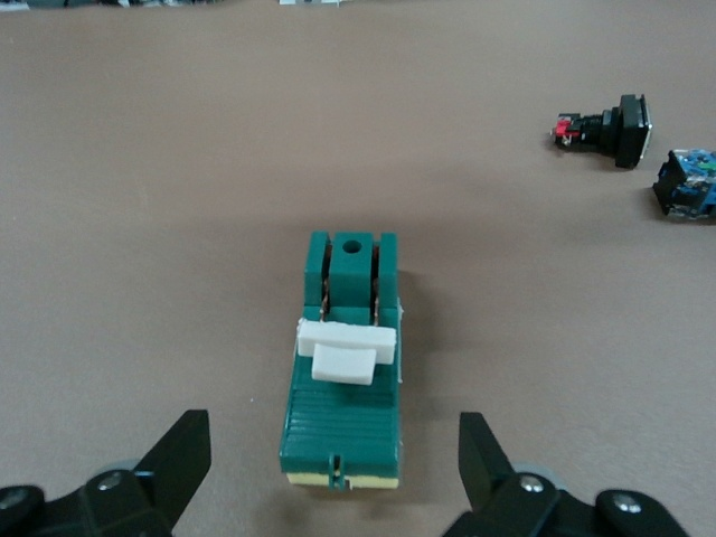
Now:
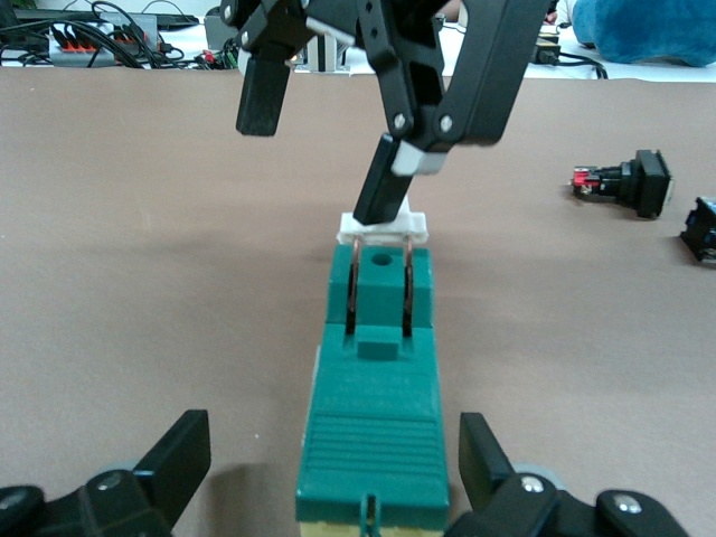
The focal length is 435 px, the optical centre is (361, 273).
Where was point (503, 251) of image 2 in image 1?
[479, 211]
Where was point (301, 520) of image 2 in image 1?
[286, 471]
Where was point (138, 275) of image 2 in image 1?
[141, 253]
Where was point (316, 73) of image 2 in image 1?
[302, 4]
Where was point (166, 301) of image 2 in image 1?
[169, 278]
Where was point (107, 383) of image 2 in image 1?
[127, 358]
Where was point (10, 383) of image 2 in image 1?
[48, 360]
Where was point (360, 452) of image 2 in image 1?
[331, 420]
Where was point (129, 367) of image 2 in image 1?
[143, 343]
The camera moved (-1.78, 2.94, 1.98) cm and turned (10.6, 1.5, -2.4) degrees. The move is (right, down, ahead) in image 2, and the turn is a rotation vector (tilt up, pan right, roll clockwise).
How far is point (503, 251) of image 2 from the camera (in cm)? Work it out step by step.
In image 1: (479, 211)
Lens distortion: small
Without the rotation = (479, 211) rotated by (-10.6, -1.5, 2.4) degrees = (467, 297)
Parallax in y = 297 − 251 = 46 px
Pixels from centre = 297 − 273 = 24 px
Depth = (focal length × move down − pixels from centre × move ahead) / parallax = (435 × 2.94 − 24 × 1.98) / 46 = (1278.9 − 47.52) / 46 = 1231.38 / 46 = 26.8 cm
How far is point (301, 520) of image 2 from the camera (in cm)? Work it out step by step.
In image 1: (286, 471)
Lens distortion: small
Without the rotation = (286, 471) rotated by (-10.6, -1.5, 2.4) degrees = (254, 576)
Parallax in y = 576 − 520 = 56 px
Pixels from centre = 576 − 273 = 303 px
Depth = (focal length × move down − pixels from centre × move ahead) / parallax = (435 × 2.94 − 303 × 1.98) / 56 = (1278.9 − 599.94) / 56 = 678.96 / 56 = 12.1 cm
